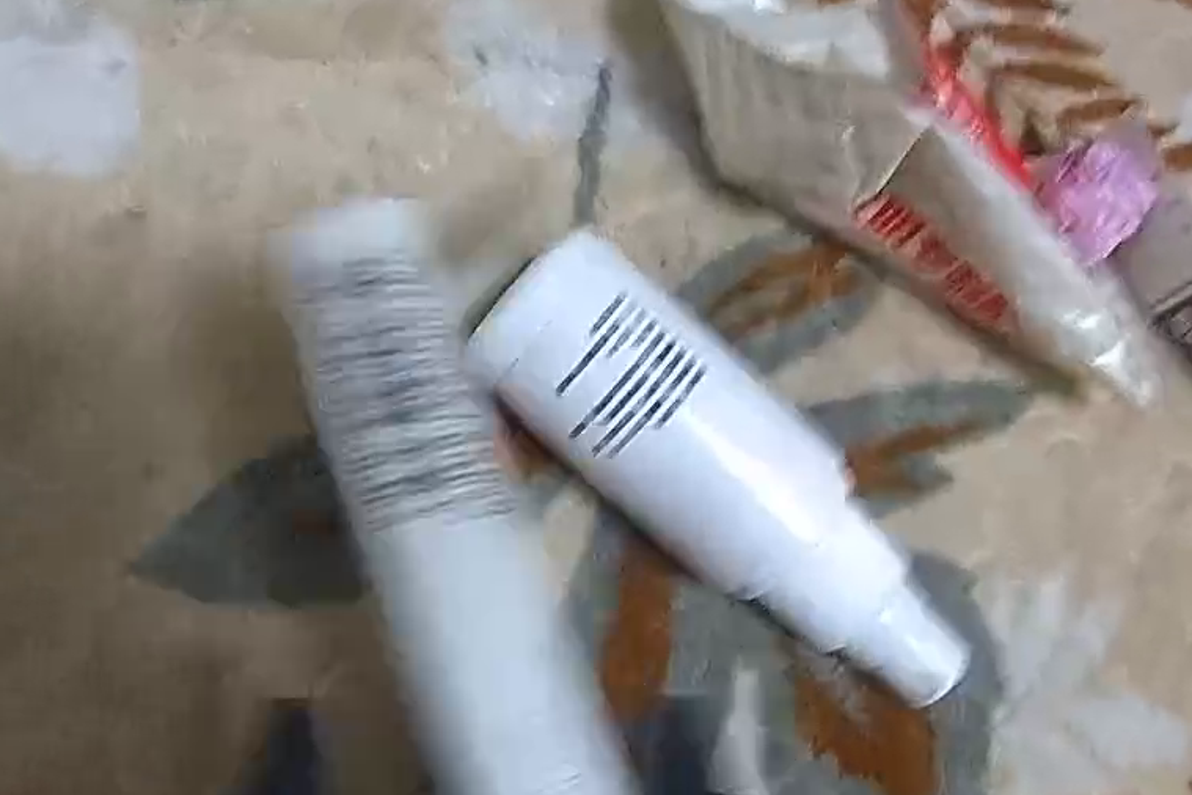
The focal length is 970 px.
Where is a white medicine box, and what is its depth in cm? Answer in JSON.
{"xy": [476, 591], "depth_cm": 12.2}
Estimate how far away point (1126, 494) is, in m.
0.180
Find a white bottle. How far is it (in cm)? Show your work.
Pixel: (696, 451)
Edges: (672, 557), (798, 410)
Apparent size = √((798 - 672)² + (557 - 410)²) = 194 px
Physical size ≈ 3.1 cm
Depth = focal length × physical size / apparent size = 970 × 3.1 / 194 = 15.5 cm
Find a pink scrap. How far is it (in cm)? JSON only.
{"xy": [1096, 200], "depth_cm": 17.4}
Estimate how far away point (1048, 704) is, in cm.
16.1
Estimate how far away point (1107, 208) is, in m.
0.174
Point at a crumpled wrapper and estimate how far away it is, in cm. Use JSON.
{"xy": [870, 165], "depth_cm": 15.3}
